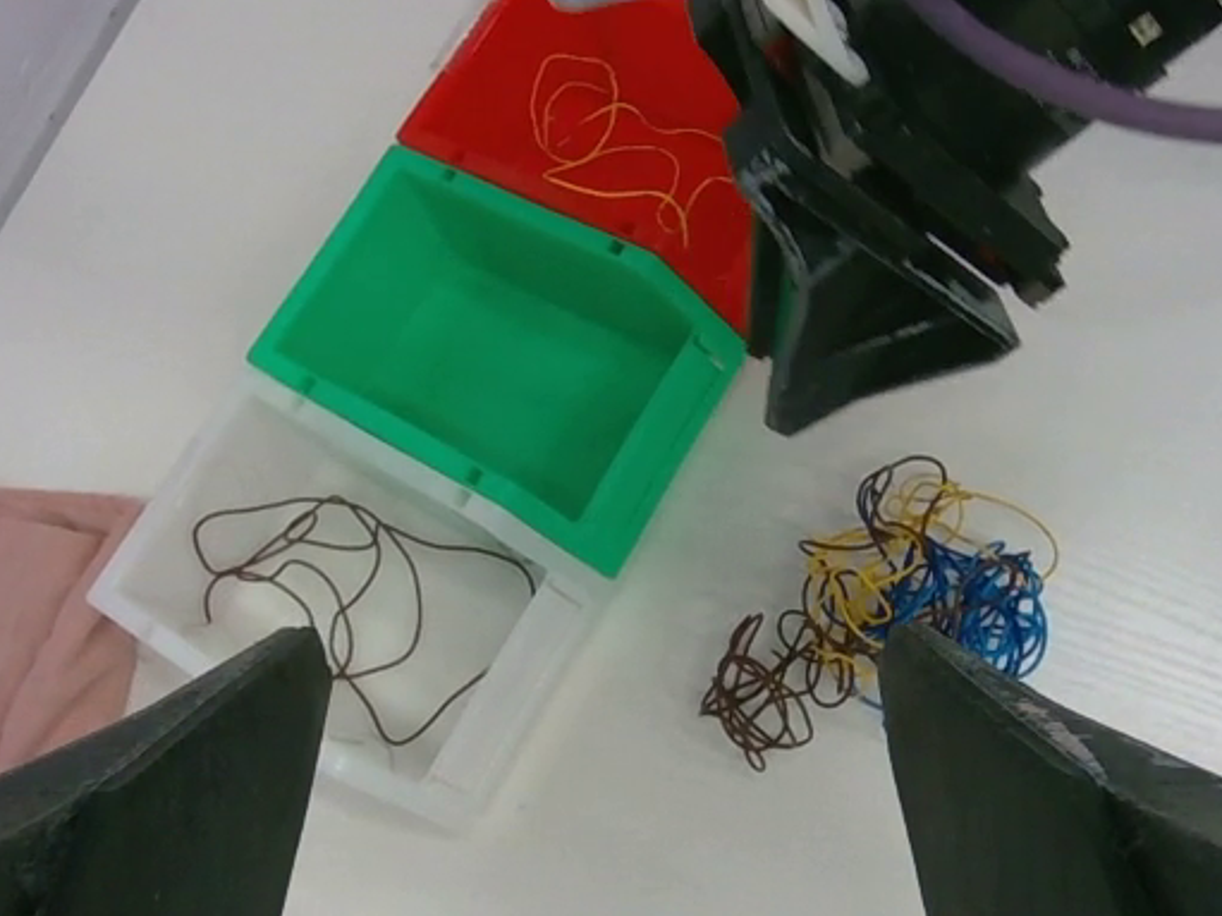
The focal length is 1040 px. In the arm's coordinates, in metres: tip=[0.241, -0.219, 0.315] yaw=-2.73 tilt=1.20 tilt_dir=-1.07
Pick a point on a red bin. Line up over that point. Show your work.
Red bin: at (481, 92)
Going straight down, the gripper lands at: (775, 773)
Error right in the picture ≈ -0.115 m
Error up in the picture ≈ 0.312 m
Picture right, in the arm's axes = (cos(yaw), sin(yaw)) = (cos(-2.73), sin(-2.73)) = (-0.916, -0.400)
Picture up, in the arm's axes = (-sin(yaw), cos(yaw)) = (0.400, -0.916)
Move = error right × picture right + error up × picture up = -0.115 × (-0.916, -0.400) + 0.312 × (0.400, -0.916) = (0.230, -0.240) m
Goal = tip + move = (0.241, -0.219) + (0.230, -0.240) = (0.471, -0.459) m
Distance to move = √(0.230² + (-0.240)²) = 0.332 m
Lined up already (within 0.02 m)? 0.332 ≥ 0.02, so no
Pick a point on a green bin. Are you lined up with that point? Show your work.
Green bin: at (505, 343)
Going straight down, the gripper lands at: (775, 773)
Error right in the picture ≈ -0.120 m
Error up in the picture ≈ 0.210 m
Picture right, in the arm's axes = (cos(yaw), sin(yaw)) = (cos(-2.73), sin(-2.73)) = (-0.916, -0.400)
Picture up, in the arm's axes = (-sin(yaw), cos(yaw)) = (0.400, -0.916)
Move = error right × picture right + error up × picture up = -0.120 × (-0.916, -0.400) + 0.210 × (0.400, -0.916) = (0.194, -0.144) m
Goal = tip + move = (0.241, -0.219) + (0.194, -0.144) = (0.435, -0.363) m
Distance to move = √(0.194² + (-0.144)²) = 0.242 m
Lined up (within 0.02 m)? 0.242 ≥ 0.02, so no
